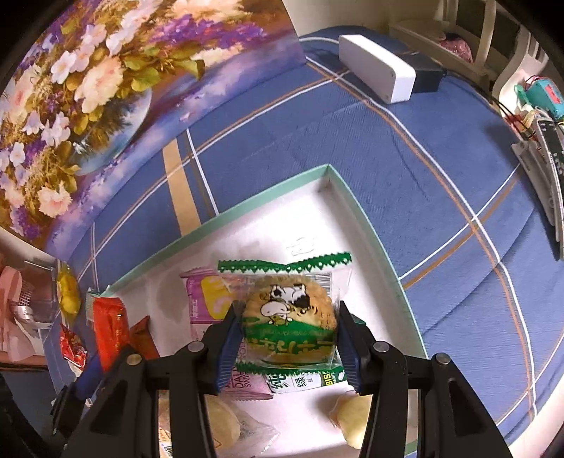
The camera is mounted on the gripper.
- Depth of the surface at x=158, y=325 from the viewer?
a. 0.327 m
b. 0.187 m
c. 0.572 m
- b.
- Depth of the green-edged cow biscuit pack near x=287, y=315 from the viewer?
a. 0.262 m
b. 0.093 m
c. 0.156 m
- b.
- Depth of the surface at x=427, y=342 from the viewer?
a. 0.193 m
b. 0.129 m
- b.
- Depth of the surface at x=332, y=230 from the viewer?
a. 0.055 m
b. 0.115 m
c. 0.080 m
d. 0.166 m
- d.
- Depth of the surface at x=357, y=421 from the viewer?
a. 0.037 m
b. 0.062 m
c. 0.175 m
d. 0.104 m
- d.
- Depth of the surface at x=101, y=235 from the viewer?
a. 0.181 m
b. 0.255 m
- b.
